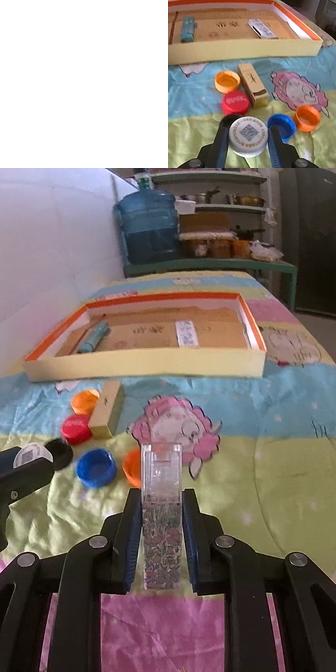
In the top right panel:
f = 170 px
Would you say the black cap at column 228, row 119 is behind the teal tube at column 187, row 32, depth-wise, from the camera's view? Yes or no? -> no
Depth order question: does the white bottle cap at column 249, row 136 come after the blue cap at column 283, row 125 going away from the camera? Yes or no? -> no
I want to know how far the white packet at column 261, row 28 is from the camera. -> about 30.4 centimetres
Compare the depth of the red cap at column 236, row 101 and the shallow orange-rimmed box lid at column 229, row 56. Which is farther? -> the shallow orange-rimmed box lid
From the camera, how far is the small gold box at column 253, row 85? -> about 19.0 centimetres
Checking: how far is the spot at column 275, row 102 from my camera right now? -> about 19.7 centimetres
